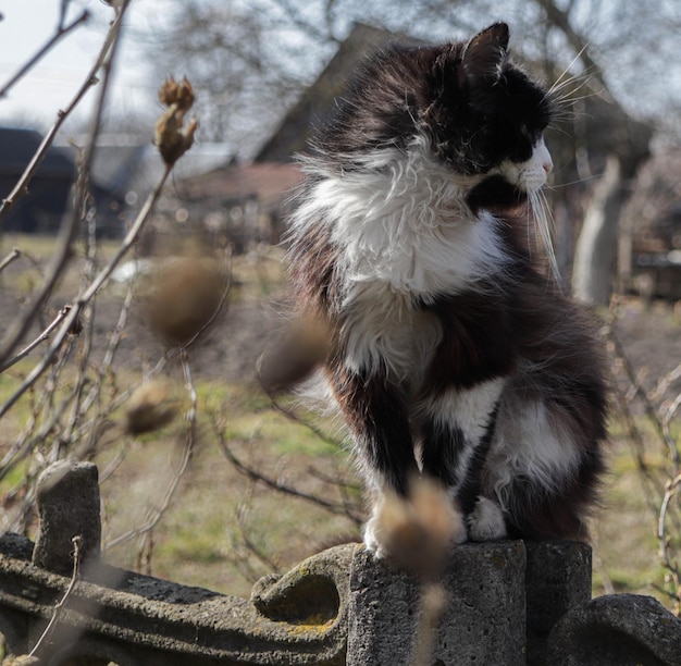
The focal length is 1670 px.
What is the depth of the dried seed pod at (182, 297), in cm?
73.7
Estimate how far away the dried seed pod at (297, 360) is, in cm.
91.4
